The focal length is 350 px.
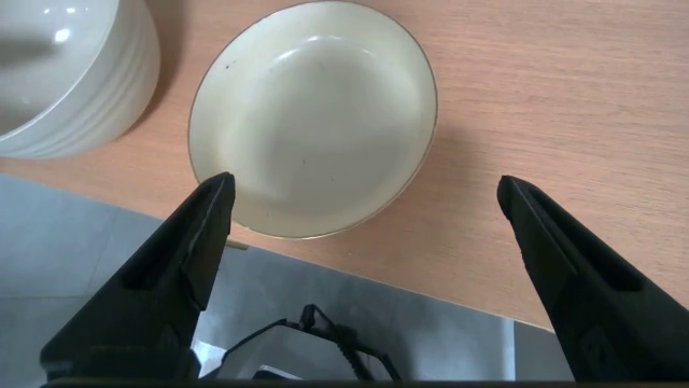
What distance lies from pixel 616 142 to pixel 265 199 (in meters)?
0.196

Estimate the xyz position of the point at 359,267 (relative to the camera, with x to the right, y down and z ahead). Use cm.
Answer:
(0.8, 4.1, 19.2)

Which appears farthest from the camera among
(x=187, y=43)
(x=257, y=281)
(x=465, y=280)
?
(x=257, y=281)

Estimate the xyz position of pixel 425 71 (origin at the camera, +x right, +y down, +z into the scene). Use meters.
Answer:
(0.046, -0.069, 0.199)

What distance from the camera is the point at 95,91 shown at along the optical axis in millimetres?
180

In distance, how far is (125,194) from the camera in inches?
9.39

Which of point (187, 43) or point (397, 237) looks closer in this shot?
point (397, 237)

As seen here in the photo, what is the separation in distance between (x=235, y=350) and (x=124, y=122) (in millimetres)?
931

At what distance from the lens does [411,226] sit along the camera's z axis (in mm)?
193

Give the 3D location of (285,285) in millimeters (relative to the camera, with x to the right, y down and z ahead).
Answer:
(-167, 261, 998)

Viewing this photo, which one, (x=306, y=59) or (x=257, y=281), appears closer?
(x=306, y=59)

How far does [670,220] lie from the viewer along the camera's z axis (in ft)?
0.552

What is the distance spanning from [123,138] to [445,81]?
228 millimetres

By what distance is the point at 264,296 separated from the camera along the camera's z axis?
1.009 metres

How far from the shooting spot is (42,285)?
1.900 ft

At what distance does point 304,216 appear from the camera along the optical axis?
0.204m

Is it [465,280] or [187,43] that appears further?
[187,43]

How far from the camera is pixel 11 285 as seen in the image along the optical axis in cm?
53.8

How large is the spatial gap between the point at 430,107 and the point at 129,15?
172 millimetres

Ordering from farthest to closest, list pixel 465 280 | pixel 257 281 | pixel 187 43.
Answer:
pixel 257 281
pixel 187 43
pixel 465 280

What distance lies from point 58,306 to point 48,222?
0.163m

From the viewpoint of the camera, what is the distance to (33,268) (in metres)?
0.561

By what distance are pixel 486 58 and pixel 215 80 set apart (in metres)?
0.171
